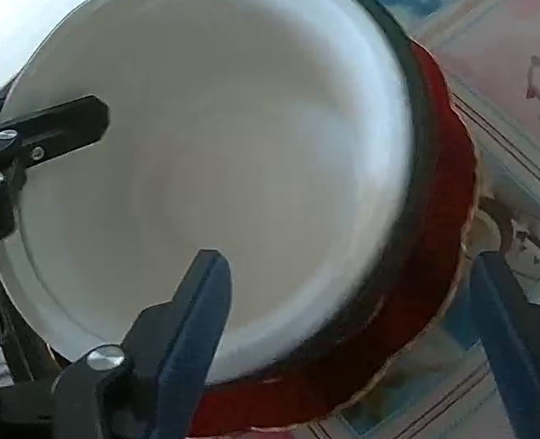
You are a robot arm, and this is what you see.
Q1. Checking: how far is the point at (533, 36) from my camera right now in millimeters?
A1. 231

Q2. Work out how far the point at (373, 131) is from the camera's viewpoint. In millimeters, please.
A2. 141

Q3. Judging from the image, how far is the point at (533, 36) from the point at (460, 49) in millimeters?
A3. 43

Q4. What distance is the point at (201, 206) from the camera at in millimeters?
A4. 193

Q5. What's the as-the-crow-flies distance from the point at (201, 206) to the point at (373, 131) in millimeters?
A5. 80

